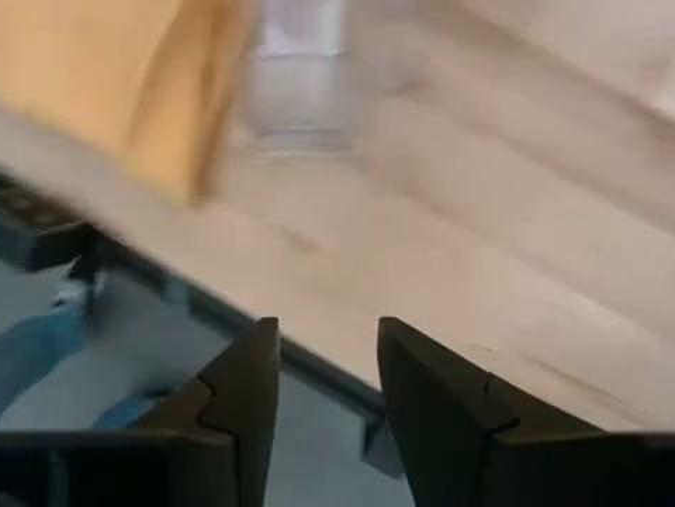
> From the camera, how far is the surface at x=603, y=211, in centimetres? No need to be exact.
24
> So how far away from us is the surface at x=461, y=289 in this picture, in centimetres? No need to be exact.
25
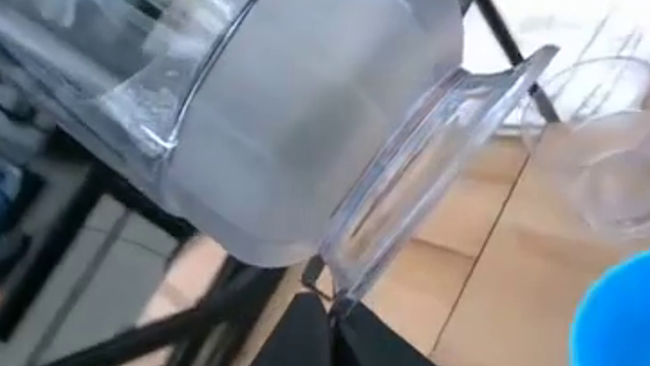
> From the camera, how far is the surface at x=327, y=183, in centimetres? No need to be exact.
11
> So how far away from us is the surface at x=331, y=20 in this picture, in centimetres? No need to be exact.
10
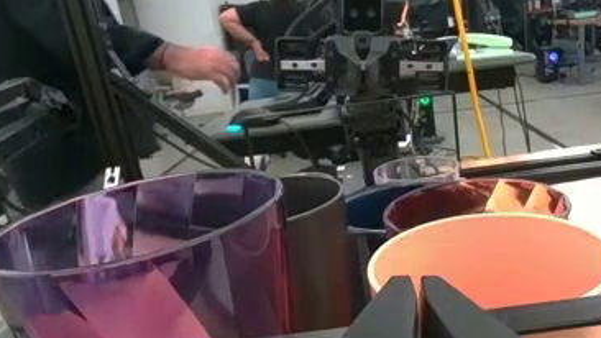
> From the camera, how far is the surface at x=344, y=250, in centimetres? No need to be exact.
26
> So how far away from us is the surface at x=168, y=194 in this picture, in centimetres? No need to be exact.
22
